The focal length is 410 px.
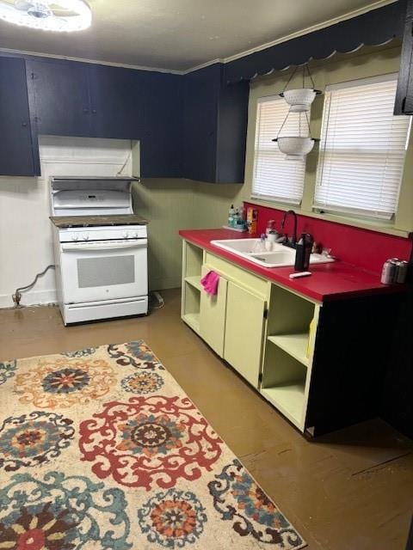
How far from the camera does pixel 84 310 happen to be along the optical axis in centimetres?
361

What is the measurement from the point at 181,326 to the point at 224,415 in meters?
1.32

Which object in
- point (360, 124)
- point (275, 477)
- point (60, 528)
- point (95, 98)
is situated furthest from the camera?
point (95, 98)

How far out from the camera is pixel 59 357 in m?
3.06

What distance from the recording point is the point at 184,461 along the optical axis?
207cm

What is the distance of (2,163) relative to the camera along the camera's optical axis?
3.50m

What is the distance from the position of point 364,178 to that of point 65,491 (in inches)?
92.0

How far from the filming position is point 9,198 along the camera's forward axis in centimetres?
378

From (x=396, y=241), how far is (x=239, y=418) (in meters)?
1.36

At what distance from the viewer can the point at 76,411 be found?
2439 millimetres

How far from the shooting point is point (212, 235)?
11.2ft

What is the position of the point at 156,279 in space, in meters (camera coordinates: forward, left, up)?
(4.62, 0.56, -0.05)

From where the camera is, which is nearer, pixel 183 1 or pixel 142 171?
pixel 183 1

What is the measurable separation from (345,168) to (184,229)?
227 cm

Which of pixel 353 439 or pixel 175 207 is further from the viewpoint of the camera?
pixel 175 207

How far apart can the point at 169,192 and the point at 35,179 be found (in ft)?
4.38

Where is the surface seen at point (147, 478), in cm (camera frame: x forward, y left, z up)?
(195, 28, -96)

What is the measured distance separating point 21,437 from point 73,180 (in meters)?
2.24

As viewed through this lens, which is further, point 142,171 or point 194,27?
point 142,171

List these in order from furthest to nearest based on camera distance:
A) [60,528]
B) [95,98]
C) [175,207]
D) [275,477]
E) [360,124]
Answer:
[175,207], [95,98], [360,124], [275,477], [60,528]

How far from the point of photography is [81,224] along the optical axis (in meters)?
3.44

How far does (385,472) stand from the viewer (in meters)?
2.06

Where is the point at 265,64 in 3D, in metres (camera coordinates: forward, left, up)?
(2.96, -0.42, 1.51)
